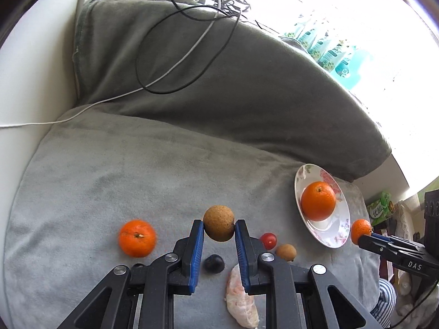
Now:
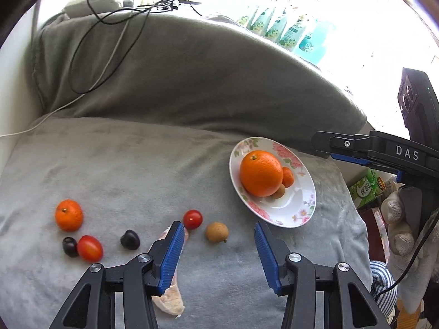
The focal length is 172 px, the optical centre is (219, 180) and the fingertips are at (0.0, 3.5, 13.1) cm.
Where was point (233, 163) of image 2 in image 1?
[296, 189]
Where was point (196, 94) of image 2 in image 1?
[263, 115]
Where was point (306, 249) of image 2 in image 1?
[339, 265]
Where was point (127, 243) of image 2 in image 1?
[212, 268]
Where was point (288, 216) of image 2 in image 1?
[332, 238]
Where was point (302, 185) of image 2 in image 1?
[340, 210]
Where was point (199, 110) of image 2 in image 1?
[261, 130]
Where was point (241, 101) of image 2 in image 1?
[300, 128]
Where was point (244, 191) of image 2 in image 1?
[304, 215]
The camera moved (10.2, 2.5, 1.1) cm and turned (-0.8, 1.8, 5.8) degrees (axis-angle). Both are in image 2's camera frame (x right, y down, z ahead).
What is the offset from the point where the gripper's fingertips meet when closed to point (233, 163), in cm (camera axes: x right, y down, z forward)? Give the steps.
Same point in image 1: (296, 189)
Lens distortion: too large to triangulate
Depth by eye ≈ 26.3 cm
Right of the camera = (x - centre x) × depth / focal length = (233 - 219) × 26.3 / 172 = 2.1 cm
Down from the camera = (y - centre y) × depth / focal length = (163 - 180) × 26.3 / 172 = -2.6 cm
Offset = (right, down, depth) - fingertips = (2.1, -2.6, 26.3) - (0.0, 3.5, 13.1) = (2.1, -6.1, 13.2) cm
Between the fingers? no
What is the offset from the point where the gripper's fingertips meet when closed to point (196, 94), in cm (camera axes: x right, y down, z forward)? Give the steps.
Same point in image 1: (263, 115)
Lens distortion: too large to triangulate
Depth by eye ≈ 28.4 cm
Right of the camera ≈ -4.2 cm
Down from the camera ≈ -15.7 cm
Offset = (right, down, depth) - fingertips = (-4.2, -15.7, 28.4) - (0.0, 3.5, 13.1) = (-4.2, -19.2, 15.3) cm
Between the fingers? no
